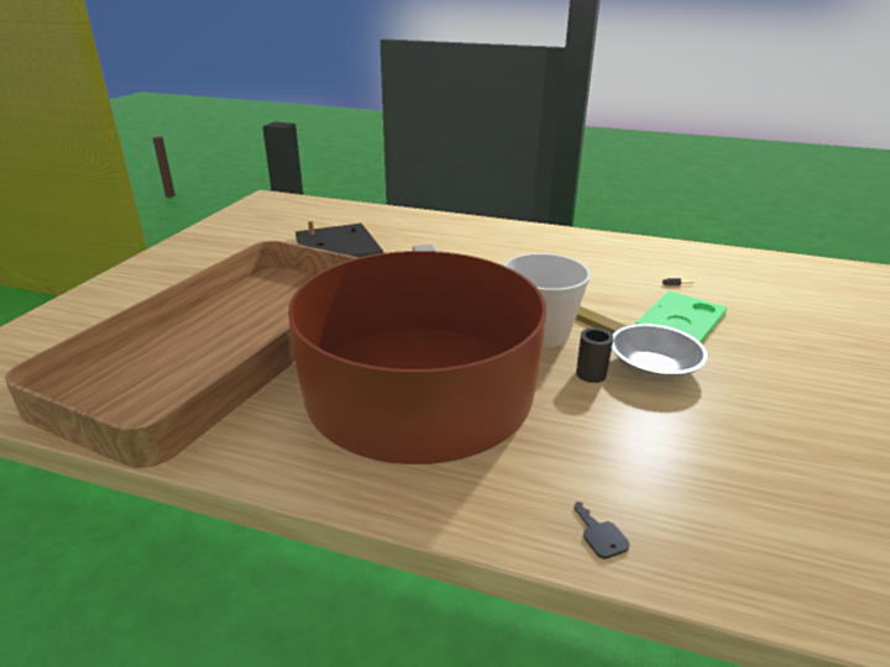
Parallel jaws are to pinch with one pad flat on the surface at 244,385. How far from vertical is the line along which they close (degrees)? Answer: 90°.
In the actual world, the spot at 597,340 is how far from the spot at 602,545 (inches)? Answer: 9.2in.
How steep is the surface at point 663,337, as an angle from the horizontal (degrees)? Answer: 54°.
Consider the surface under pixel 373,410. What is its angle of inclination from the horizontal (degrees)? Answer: 89°.
